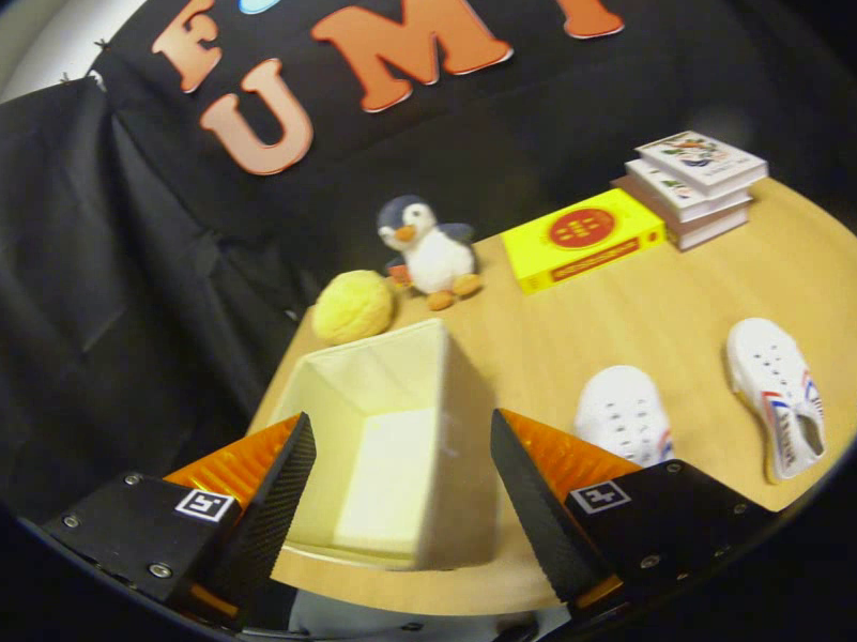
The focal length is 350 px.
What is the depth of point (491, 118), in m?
0.694
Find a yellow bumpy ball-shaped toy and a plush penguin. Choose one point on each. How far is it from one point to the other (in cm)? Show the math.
Yellow bumpy ball-shaped toy: at (354, 310), depth ≈ 62.0 cm
Plush penguin: at (434, 246), depth ≈ 60.4 cm
Difference across the image ≈ 19.2 cm
Depth difference = 62.0 − 60.4 = 1.6 cm
Straight-line distance = √(difference across the image² + depth difference²) = √(19.2² + 1.6²) = 19.3 cm
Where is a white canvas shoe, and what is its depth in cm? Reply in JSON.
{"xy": [621, 414], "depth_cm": 24.6}
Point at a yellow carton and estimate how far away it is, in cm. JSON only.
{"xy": [606, 227], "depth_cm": 51.7}
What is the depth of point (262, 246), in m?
1.041
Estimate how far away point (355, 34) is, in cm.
60.1
